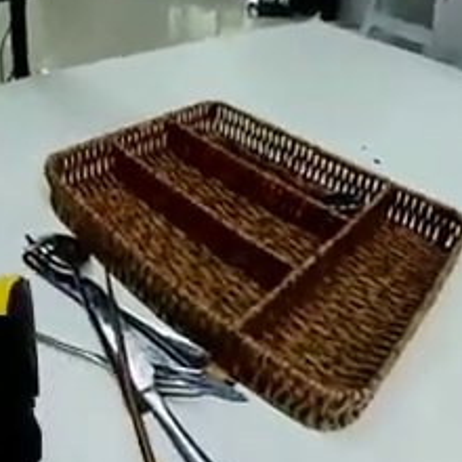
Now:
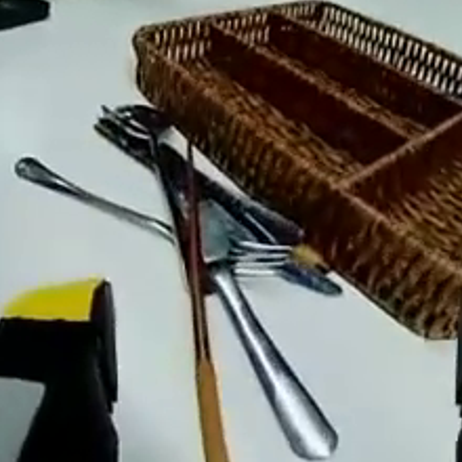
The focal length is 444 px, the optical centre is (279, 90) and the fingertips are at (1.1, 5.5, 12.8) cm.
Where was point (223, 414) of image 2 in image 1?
out of view
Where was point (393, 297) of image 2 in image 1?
[287, 402]
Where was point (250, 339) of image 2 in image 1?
[183, 445]
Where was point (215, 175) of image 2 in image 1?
[133, 306]
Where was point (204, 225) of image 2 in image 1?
[131, 354]
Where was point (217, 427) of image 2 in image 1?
out of view
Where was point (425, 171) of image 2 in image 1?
[310, 284]
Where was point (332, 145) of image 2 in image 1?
[229, 264]
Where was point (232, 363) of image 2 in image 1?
out of view
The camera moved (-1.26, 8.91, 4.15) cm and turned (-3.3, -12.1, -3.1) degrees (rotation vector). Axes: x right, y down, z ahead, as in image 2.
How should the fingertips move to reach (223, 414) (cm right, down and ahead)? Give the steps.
Same point in image 1: out of view, so can't triangulate
Depth by eye ≈ 14.4 cm
Right of the camera ≈ -2.3 cm
Down from the camera ≈ 13.2 cm
Offset = (right, down, depth) − fingertips = (-2.3, 13.2, 14.4) − (1.1, 5.5, 12.8) = (-3.4, 7.7, 1.6) cm
Is that point where the fingertips would close? no
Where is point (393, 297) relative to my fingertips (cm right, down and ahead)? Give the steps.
Same point in image 1: (287, 402)
Lens distortion: too large to triangulate
Depth by eye ≈ 20.6 cm
Right of the camera ≈ 5.9 cm
Down from the camera ≈ 10.7 cm
Offset = (right, down, depth) − fingertips = (5.9, 10.7, 20.6) − (1.1, 5.5, 12.8) = (4.8, 5.2, 7.8) cm
Is that point where the fingertips would close? no
